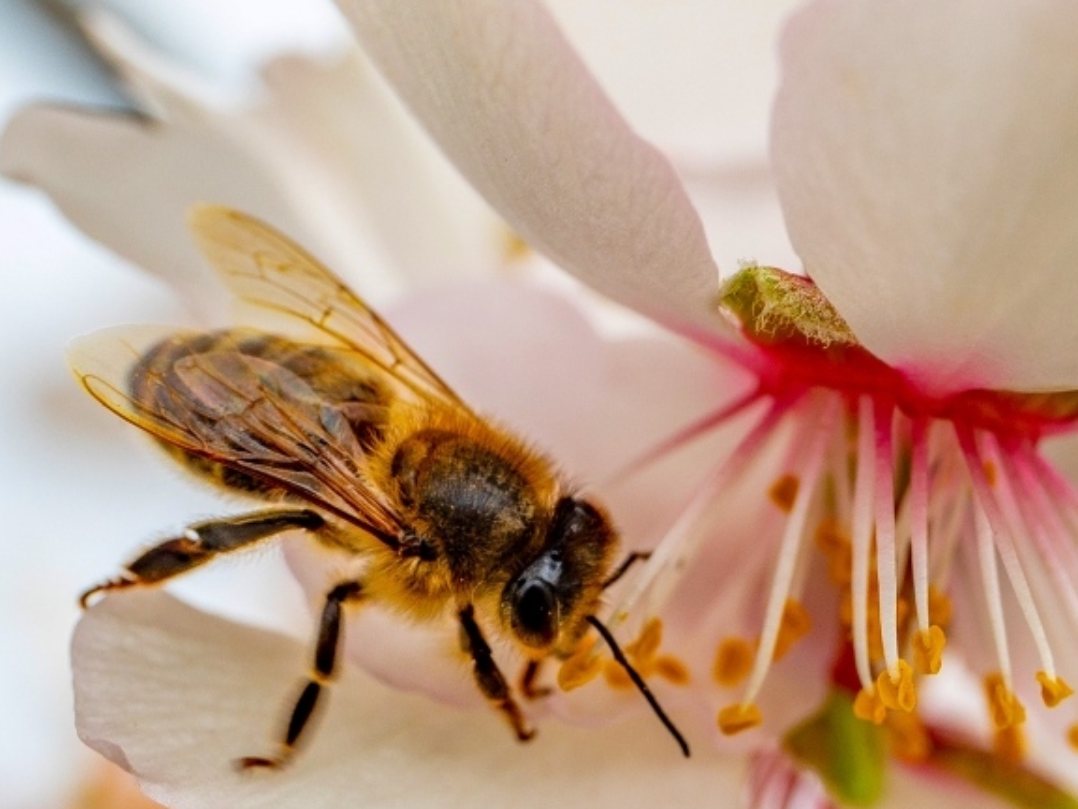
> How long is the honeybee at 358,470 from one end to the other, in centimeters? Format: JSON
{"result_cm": 1.6}
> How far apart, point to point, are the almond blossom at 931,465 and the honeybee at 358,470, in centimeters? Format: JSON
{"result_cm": 1.3}
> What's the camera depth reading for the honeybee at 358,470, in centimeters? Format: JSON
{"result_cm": 7.4}
